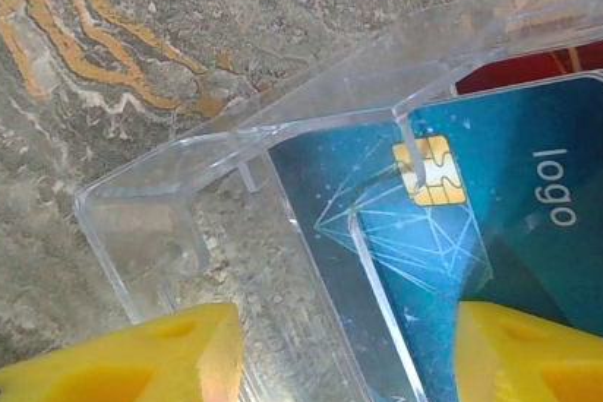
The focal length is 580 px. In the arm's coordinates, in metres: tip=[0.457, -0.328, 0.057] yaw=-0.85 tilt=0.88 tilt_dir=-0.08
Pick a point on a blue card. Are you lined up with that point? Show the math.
Blue card: pixel (526, 220)
Going straight down, the gripper lands at: (237, 301)
Gap right in the image ≈ 0.007 m
Gap up in the image ≈ 0.019 m
Image right, in the arm's axes = (cos(yaw), sin(yaw)) = (cos(-0.85), sin(-0.85)) = (0.660, -0.751)
Image up, in the arm's axes = (-sin(yaw), cos(yaw)) = (0.751, 0.660)
Move = gap right × image right + gap up × image up = 0.007 × (0.660, -0.751) + 0.019 × (0.751, 0.660) = (0.019, 0.007) m
Goal = tip + move = (0.457, -0.328) + (0.019, 0.007) = (0.476, -0.321) m
Distance to move = √(0.019² + 0.007²) = 0.02025 m
Lined up (within 0.02 m)? 0.02025 ≥ 0.02, so no
